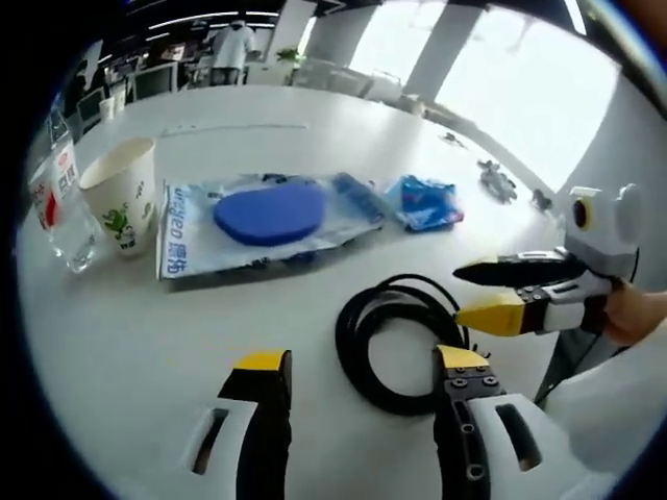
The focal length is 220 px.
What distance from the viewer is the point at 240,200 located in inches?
7.18

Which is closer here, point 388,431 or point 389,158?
point 388,431

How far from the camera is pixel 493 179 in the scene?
0.579 m

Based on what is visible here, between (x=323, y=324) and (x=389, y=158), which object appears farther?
(x=389, y=158)

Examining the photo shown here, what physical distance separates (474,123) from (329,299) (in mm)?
2493

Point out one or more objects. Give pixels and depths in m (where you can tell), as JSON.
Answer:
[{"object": "large white table", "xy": [313, 125], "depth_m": 0.406}, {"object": "clear plastic cup", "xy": [57, 208]}, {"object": "coiled black cable", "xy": [401, 349]}, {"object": "paper cup", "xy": [122, 193]}]

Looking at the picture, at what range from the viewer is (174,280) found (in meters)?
0.125

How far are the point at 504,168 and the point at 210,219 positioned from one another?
1.729 meters

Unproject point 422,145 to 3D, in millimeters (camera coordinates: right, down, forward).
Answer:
(203, -336, 583)

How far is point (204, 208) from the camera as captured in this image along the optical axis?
0.540 feet

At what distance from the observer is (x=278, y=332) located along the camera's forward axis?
13.4 centimetres

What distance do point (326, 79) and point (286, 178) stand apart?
7.039 feet

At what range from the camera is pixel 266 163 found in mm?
257

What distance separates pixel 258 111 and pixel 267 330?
493 millimetres

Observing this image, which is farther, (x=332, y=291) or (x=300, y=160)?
(x=300, y=160)

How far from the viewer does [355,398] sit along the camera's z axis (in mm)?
121

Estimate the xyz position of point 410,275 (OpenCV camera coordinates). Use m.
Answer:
(0.049, 0.016, 0.192)

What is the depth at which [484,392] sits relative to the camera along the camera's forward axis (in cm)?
6.4
